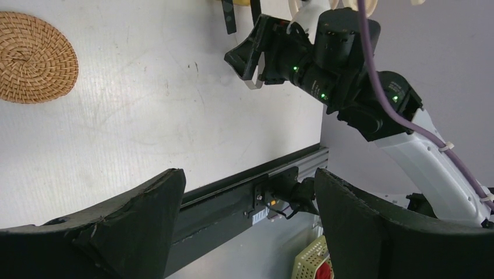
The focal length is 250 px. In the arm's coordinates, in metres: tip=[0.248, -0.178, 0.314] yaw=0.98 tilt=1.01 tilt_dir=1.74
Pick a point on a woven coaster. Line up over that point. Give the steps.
Woven coaster: at (38, 59)
Where the gripper would land: (85, 120)
Gap right in the picture ≈ -0.038 m
Gap up in the picture ≈ 0.077 m
Picture right, in the arm's axes = (cos(yaw), sin(yaw)) = (cos(0.98), sin(0.98)) = (0.557, 0.830)
Picture up, in the arm's axes = (-sin(yaw), cos(yaw)) = (-0.830, 0.557)
Move = gap right × picture right + gap up × picture up = -0.038 × (0.557, 0.830) + 0.077 × (-0.830, 0.557) = (-0.085, 0.011) m
Target = tip + move = (0.248, -0.178) + (-0.085, 0.011) = (0.163, -0.167) m
Distance to move = √((-0.085)² + 0.011²) = 0.086 m
Lined up already (within 0.02 m)? 0.086 ≥ 0.02, so no
